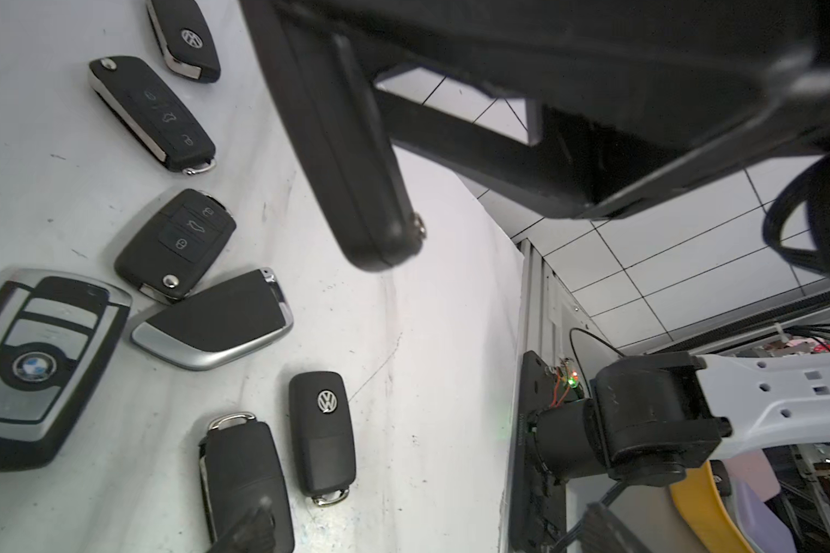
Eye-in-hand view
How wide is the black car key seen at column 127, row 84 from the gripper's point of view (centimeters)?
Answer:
Approximately 3.3 cm.
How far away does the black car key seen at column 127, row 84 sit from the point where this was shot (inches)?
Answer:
Approximately 7.9 in.
